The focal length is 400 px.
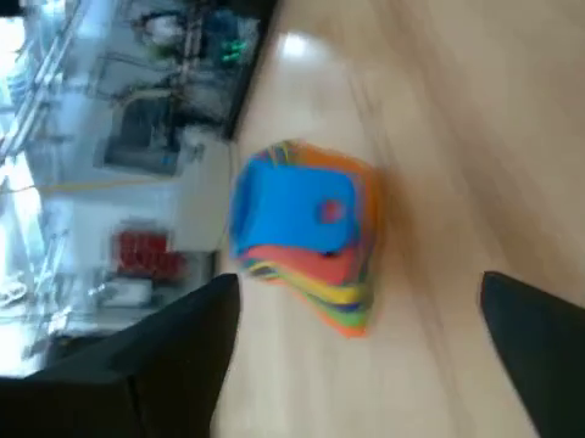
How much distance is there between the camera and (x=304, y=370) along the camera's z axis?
289 millimetres

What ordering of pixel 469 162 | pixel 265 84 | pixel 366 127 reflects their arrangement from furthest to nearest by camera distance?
pixel 265 84 > pixel 366 127 > pixel 469 162

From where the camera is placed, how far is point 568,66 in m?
0.123

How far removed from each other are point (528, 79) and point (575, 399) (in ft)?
0.379

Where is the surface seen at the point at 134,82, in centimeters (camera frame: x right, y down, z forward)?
(-181.9, -159.4, 477.5)

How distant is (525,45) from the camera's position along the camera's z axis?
0.463 feet

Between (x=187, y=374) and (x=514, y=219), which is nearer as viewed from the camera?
(x=187, y=374)

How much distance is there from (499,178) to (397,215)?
0.067 metres

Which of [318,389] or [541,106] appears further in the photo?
[318,389]

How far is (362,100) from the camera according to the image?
26.8cm

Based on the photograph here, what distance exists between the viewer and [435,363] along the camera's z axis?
0.525ft

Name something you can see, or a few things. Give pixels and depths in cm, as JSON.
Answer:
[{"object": "blue cup", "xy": [296, 208], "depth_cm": 18.3}]

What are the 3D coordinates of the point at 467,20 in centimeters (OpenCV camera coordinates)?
(8.1, -9.2, 17.5)

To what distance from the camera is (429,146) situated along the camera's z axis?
0.618ft

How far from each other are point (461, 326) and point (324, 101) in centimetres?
24.0

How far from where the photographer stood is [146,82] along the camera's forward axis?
4821mm

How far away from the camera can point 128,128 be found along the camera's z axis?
448.9 centimetres

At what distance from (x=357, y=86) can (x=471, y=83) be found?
0.123 metres
